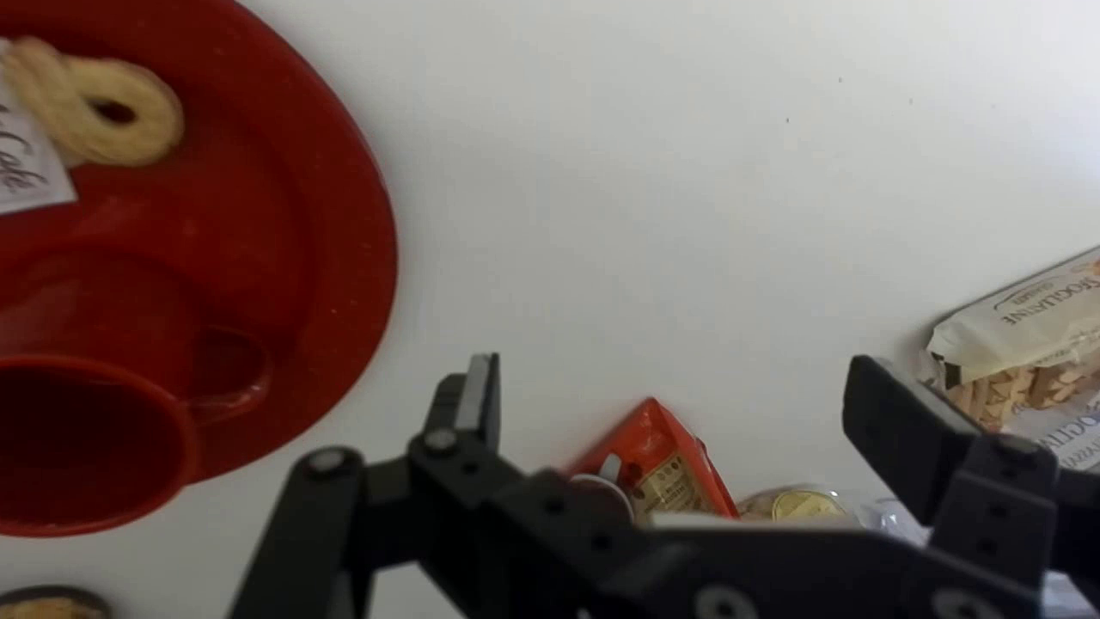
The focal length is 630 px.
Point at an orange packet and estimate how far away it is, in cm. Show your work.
Position in the image: (679, 460)
Opposite edges: (635, 509), (700, 441)
Size in the image = √((700 − 635)² + (509 − 441)²) = 94 px
Real size ≈ 6.2 cm
Distance from the camera = focal length × real size ÷ size in the image = 630 × 6.2 ÷ 94 = 41.6 cm
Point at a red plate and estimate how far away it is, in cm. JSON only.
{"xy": [361, 259], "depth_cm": 30.4}
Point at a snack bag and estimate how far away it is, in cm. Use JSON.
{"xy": [1023, 327], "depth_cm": 45.0}
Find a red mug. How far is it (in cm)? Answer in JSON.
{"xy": [113, 413], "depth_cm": 28.5}
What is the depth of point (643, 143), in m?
0.328
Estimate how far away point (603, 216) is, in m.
0.345
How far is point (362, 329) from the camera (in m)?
0.323
